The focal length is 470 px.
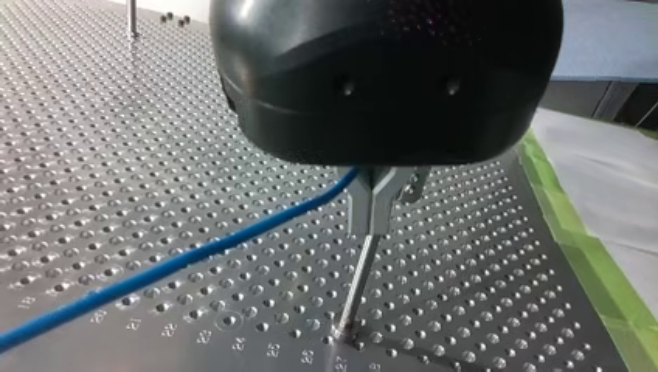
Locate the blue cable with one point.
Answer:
(179, 259)

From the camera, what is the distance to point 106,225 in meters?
0.332

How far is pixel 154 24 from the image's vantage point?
757 mm

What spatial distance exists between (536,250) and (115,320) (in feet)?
1.112

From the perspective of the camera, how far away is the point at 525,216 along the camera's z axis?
1.539 ft

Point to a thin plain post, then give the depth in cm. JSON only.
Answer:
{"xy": [353, 295], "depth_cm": 27.3}

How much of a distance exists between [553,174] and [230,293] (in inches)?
17.30

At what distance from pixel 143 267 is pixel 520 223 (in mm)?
337

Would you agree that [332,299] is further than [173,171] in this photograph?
No

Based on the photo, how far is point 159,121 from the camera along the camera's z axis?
479 mm

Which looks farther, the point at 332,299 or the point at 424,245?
the point at 424,245

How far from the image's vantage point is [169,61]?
632mm

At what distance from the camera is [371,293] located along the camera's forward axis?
13.09 inches

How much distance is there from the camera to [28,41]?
58.8 centimetres

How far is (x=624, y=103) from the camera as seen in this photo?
1265mm

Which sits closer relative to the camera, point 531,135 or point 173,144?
point 173,144

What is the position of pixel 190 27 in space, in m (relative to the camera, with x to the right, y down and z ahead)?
(-0.238, -0.287, 0.782)

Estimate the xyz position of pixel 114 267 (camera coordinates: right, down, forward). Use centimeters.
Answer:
(-14.0, 4.2, 30.0)

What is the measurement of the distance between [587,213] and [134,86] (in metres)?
0.521
